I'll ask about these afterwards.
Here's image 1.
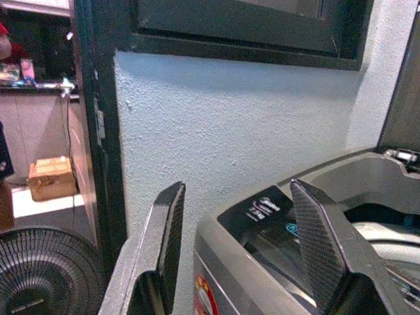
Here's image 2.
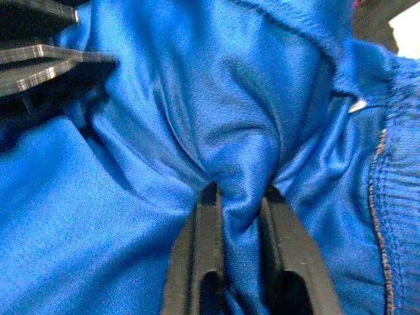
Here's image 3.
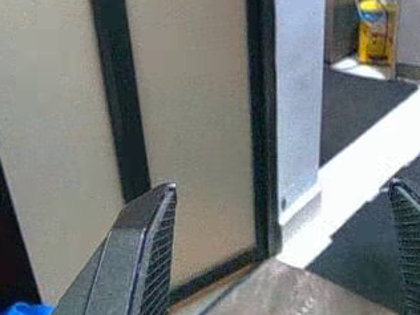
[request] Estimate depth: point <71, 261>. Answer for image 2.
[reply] 8.0 cm
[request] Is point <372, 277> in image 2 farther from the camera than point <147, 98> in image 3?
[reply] No
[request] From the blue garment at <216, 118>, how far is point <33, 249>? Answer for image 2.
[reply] 7.0 cm
